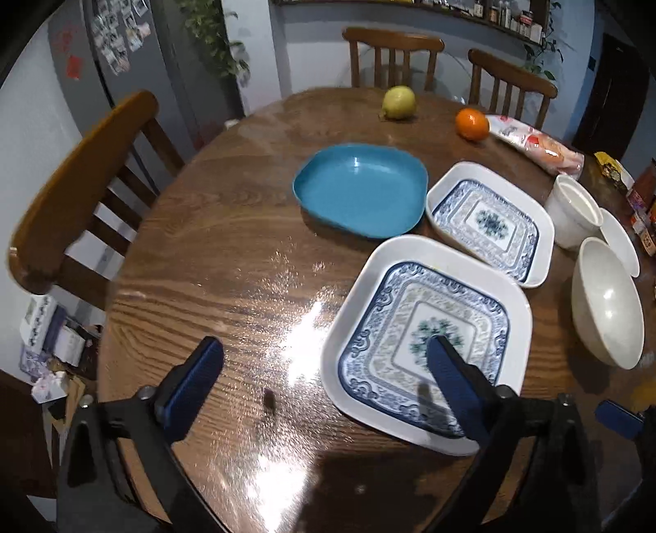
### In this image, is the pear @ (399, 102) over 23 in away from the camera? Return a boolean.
False

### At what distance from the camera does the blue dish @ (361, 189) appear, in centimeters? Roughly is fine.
About 25 cm from the camera.

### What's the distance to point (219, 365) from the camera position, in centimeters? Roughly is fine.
Somewhere near 10 cm.

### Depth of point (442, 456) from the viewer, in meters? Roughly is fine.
Roughly 0.12 m.

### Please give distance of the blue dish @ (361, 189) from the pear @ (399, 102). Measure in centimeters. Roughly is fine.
Around 21 cm.

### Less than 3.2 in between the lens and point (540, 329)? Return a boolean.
False

